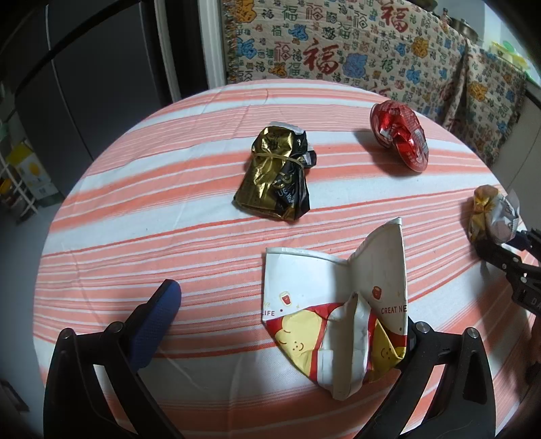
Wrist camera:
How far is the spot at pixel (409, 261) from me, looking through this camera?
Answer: 4.5 inches
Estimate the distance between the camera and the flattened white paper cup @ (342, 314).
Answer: 3.7 inches
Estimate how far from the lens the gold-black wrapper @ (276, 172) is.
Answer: 5.2 inches
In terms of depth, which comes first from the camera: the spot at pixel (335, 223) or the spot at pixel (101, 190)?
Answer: the spot at pixel (335, 223)
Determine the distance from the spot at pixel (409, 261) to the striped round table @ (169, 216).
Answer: 6.6 inches
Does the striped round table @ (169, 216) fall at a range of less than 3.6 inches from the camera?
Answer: no
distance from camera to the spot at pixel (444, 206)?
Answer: 5.6 inches
